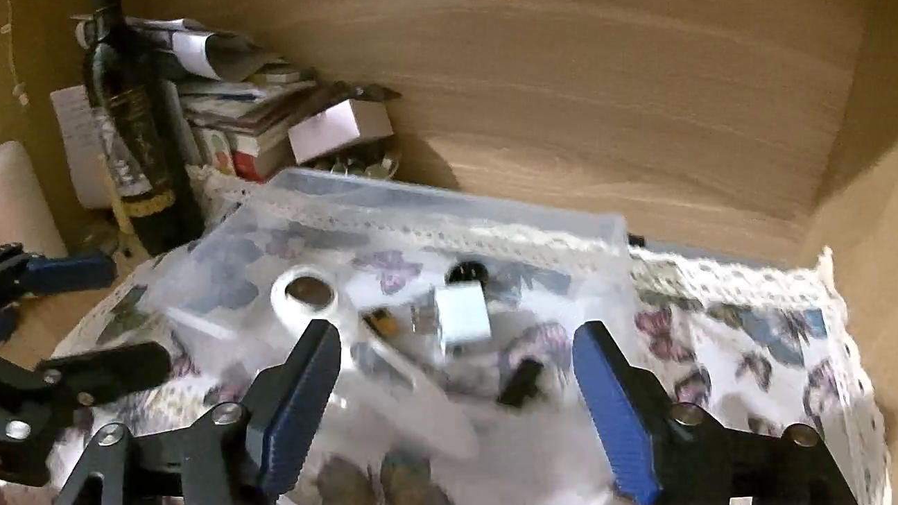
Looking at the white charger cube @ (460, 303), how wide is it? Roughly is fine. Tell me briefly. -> The white charger cube @ (460, 303): about 0.03 m.
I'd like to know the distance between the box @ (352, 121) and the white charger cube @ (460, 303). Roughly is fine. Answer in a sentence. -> I get 0.18 m.
